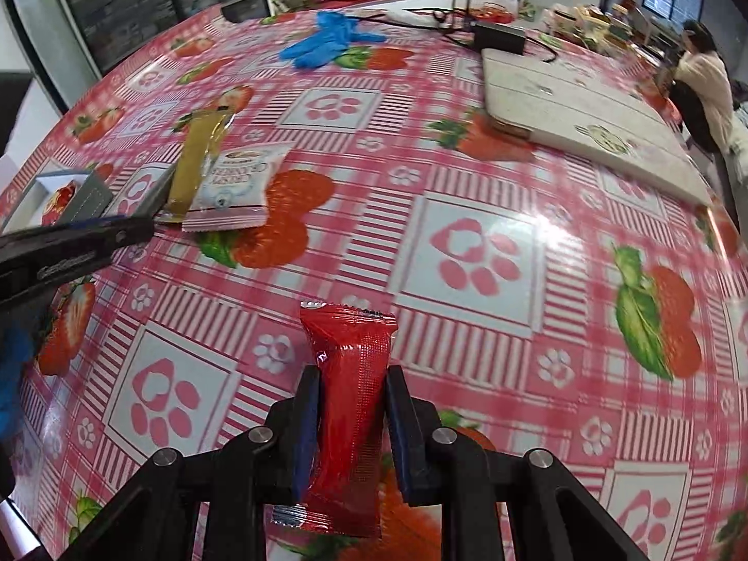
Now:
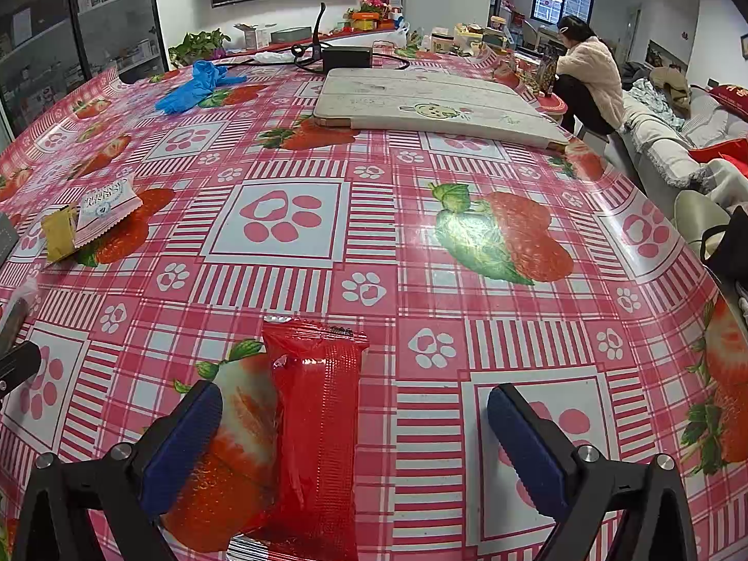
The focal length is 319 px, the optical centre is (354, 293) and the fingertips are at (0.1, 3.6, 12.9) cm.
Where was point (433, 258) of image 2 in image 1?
[611, 342]
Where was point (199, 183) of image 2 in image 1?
[366, 178]
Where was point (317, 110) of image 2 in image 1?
[491, 107]
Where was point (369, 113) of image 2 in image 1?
[548, 128]
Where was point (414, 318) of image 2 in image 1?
[590, 405]
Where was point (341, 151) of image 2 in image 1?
[526, 175]
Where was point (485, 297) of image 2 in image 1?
[640, 390]
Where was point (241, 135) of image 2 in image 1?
[404, 118]
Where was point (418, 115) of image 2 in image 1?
[594, 143]
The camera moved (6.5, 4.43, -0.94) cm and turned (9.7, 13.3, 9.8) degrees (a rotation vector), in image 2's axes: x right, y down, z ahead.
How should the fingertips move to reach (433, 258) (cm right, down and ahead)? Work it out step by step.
Same point in image 1: (611, 342)
Lens distortion: significant, but it mostly cancels in the depth
With the camera's turn undone = (611, 342) rotated by (-9.7, -13.3, -9.8) degrees = (520, 354)
Shift in y = 354 − 258 = 96 px
Pixels from centre = 354 − 293 = 61 px
Depth = (focal length × move down − pixels from centre × move ahead) ÷ shift = (319 × 4.43 − 61 × (-0.94)) ÷ 96 = (1413.17 − (-57.34)) ÷ 96 = 1470.51 ÷ 96 = 15.3 cm
Right of the camera = (x − centre x) × depth ÷ focal length = (433 − 354) × 15.3 ÷ 319 = 3.8 cm
Down from the camera = (y − centre y) × depth ÷ focal length = (258 − 293) × 15.3 ÷ 319 = -1.7 cm
From the fingertips = (right, down, depth) − fingertips = (3.8, -1.7, 15.3) − (0.1, 3.6, 12.9) = (3.7, -5.3, 2.4) cm
Is that point where the fingertips would close? no
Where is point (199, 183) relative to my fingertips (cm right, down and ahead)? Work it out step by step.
Same point in image 1: (366, 178)
Lens distortion: too large to triangulate
Estimated depth ≈ 19.7 cm
Right of the camera ≈ -11.0 cm
Down from the camera ≈ -7.8 cm
From the fingertips = (right, down, depth) − fingertips = (-11.0, -7.8, 19.7) − (0.1, 3.6, 12.9) = (-11.1, -11.4, 6.8) cm
Is that point where the fingertips would close? no
